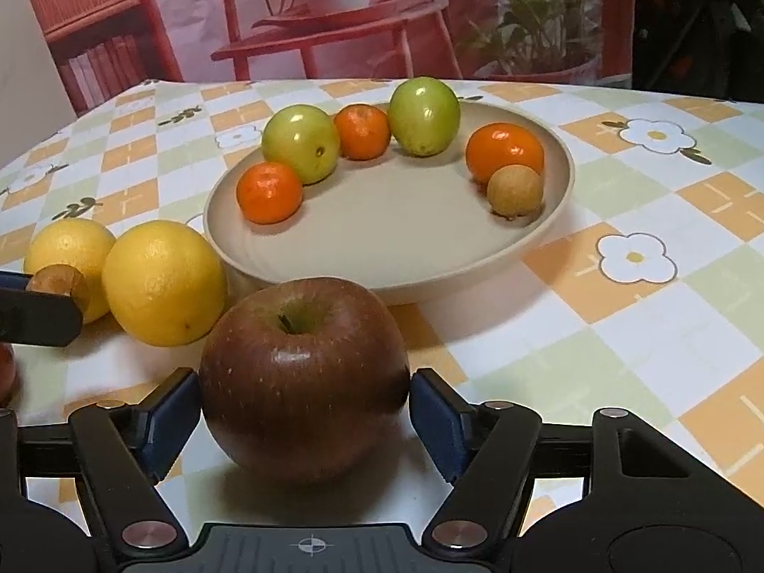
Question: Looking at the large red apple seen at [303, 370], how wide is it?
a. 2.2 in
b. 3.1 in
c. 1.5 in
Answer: a. 2.2 in

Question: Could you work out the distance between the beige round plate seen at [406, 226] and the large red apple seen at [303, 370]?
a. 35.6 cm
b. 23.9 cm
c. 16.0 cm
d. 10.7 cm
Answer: c. 16.0 cm

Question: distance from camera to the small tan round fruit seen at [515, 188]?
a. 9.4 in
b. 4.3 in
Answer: a. 9.4 in

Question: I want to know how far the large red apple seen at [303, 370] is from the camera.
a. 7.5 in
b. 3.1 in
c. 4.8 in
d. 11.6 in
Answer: c. 4.8 in

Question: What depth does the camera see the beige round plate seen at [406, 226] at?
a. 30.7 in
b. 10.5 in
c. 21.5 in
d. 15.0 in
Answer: b. 10.5 in

